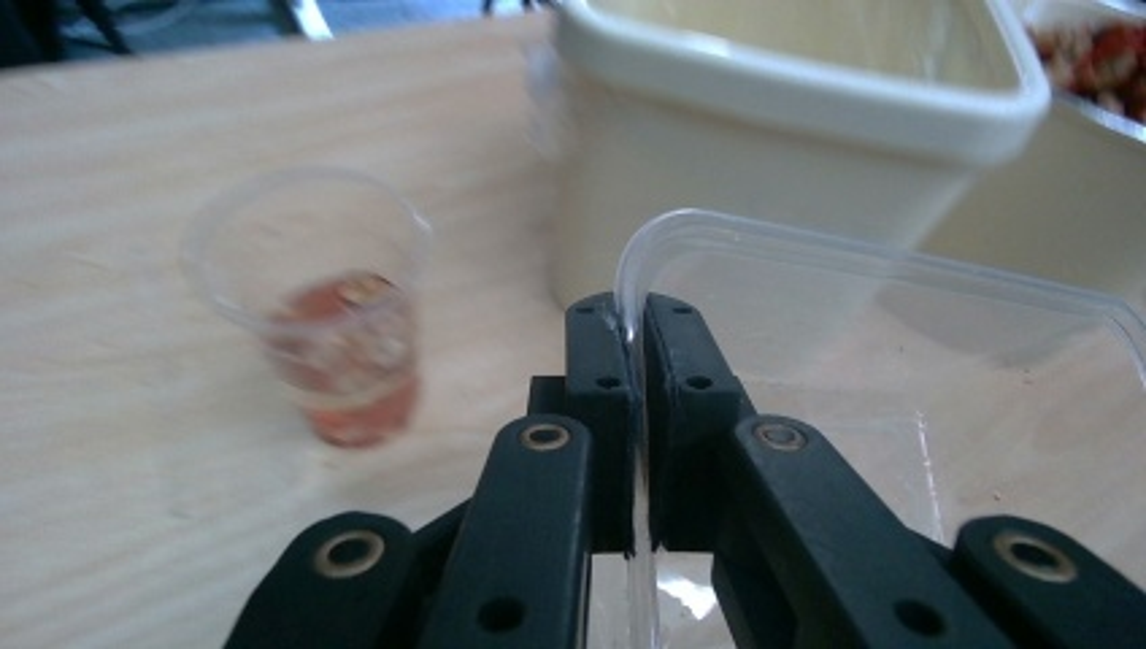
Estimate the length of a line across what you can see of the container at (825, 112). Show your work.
Actual size: about 15.1 cm
Edges: (558, 152), (1038, 116)
Size in pixels = sqrt((1038 - 558)^2 + (152 - 116)^2) = 481 px
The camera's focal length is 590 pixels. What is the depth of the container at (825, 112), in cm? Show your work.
Depth = focal length * actual size / size in pixels = 590 * 15.1 / 481 = 18.5 cm
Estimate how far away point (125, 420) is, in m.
0.24
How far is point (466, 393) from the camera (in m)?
0.26
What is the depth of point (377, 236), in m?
0.31
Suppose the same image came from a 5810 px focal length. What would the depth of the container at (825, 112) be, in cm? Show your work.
Depth = focal length * actual size / size in pixels = 5810 * 15.1 / 481 = 182.4 cm
